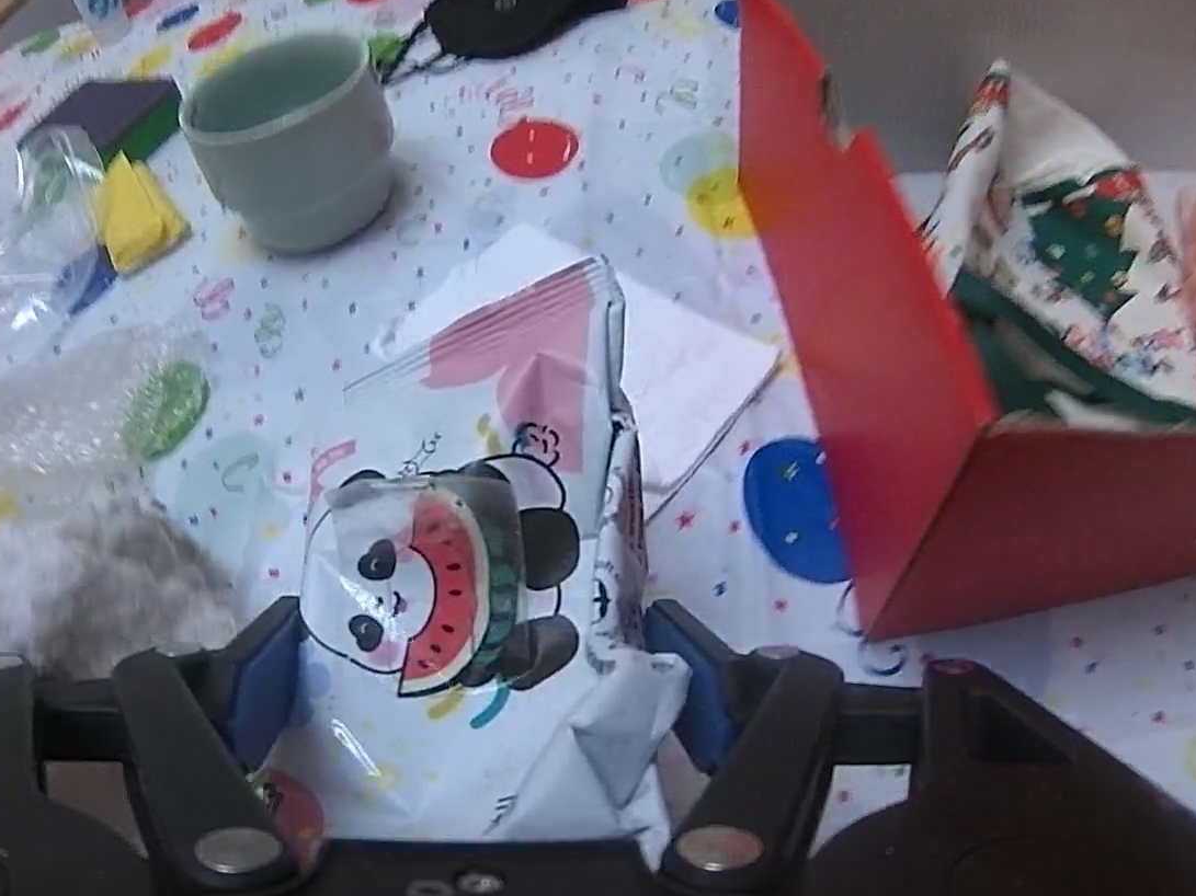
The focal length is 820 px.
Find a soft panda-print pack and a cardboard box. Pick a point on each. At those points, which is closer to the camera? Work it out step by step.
Soft panda-print pack: at (478, 684), depth ≈ 11.8 cm
Cardboard box: at (971, 516), depth ≈ 14.9 cm
Compare the depths: 11.8 < 14.9
Closer to the camera: soft panda-print pack
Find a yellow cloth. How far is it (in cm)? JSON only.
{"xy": [144, 224], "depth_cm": 37.4}
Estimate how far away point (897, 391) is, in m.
0.17
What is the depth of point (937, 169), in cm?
30.7
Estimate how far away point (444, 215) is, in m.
0.35
